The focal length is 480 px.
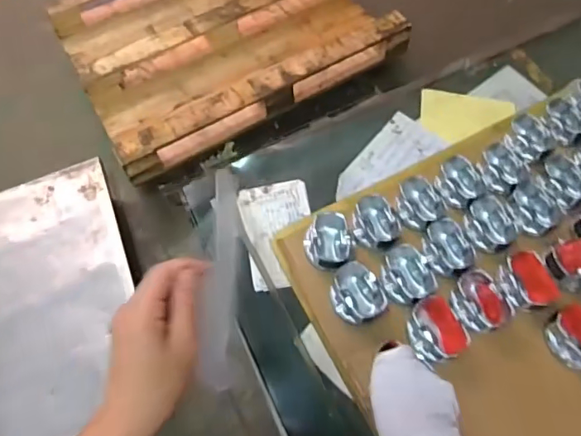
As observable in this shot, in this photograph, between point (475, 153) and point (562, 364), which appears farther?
point (475, 153)

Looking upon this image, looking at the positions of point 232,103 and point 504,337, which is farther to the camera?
point 232,103

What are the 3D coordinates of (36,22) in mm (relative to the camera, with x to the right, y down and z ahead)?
(-1085, -833, 1906)

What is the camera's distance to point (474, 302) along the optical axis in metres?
0.641

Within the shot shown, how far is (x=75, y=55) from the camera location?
5.511 ft

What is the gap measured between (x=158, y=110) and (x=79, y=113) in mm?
561

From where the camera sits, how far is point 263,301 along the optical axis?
2.191 ft

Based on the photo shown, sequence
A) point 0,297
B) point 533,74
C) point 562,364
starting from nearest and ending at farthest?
point 562,364 → point 533,74 → point 0,297

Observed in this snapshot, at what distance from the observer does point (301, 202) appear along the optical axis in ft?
2.423

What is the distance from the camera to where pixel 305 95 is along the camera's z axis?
1.545 m

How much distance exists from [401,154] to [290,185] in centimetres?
19.0

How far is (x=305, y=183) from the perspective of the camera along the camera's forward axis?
747 millimetres

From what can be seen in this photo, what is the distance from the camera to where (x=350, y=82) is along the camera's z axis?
1607 mm

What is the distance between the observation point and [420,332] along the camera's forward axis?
0.625 meters

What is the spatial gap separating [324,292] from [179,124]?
3.023 ft

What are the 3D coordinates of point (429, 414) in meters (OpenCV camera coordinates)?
(0.127, 0.175, 0.486)

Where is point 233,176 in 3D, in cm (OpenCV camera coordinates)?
(-8.9, -6.9, 74.7)

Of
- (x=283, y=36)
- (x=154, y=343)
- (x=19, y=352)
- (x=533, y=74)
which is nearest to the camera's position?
(x=154, y=343)

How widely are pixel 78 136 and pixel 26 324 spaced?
1009 mm

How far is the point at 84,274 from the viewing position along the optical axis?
1.217 m

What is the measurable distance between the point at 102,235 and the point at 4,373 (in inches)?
15.53

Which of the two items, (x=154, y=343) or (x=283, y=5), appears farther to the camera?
(x=283, y=5)

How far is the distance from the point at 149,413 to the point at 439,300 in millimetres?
386
